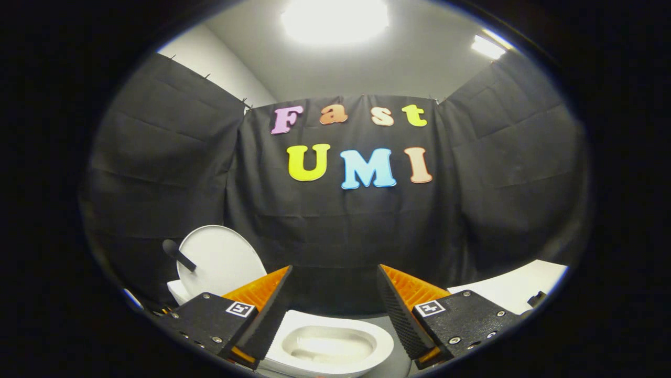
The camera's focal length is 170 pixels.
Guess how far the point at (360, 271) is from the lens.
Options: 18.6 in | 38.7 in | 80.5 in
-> 38.7 in
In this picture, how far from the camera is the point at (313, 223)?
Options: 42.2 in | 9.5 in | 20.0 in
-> 42.2 in
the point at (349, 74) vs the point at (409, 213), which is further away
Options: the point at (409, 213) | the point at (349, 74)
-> the point at (349, 74)
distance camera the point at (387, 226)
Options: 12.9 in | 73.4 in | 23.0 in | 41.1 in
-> 41.1 in
